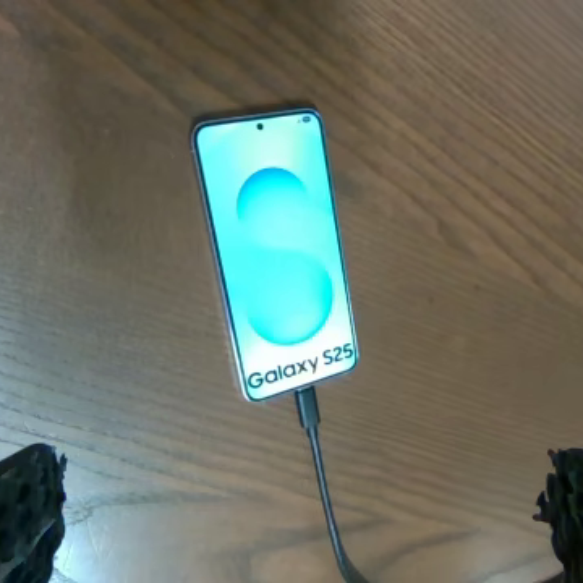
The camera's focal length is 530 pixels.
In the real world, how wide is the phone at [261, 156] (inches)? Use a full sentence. Side to side, the width of the phone at [261, 156] is about 2.7 in.
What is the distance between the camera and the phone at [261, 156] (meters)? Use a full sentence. From where the picture was taken, the phone at [261, 156] is about 0.264 m away.
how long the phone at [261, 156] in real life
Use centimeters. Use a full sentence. The object referred to as the phone at [261, 156] is roughly 14.5 cm long.
